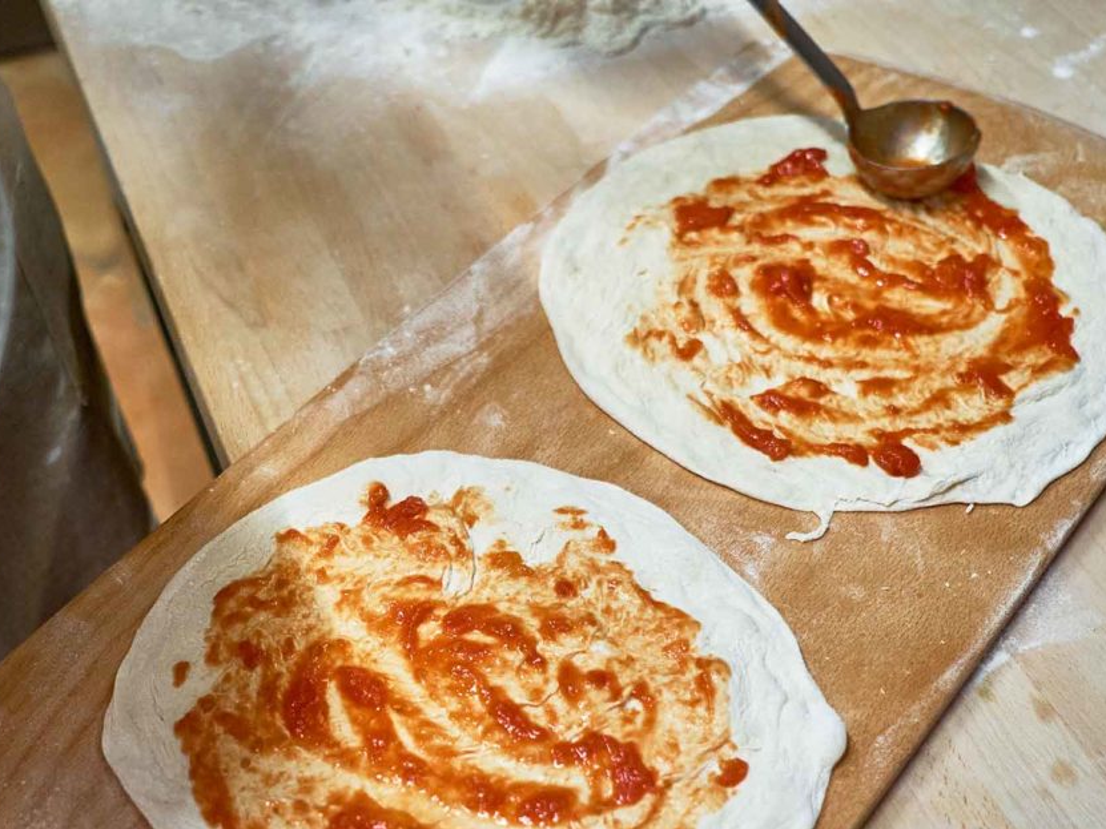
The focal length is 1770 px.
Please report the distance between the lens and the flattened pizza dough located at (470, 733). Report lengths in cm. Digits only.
68.0
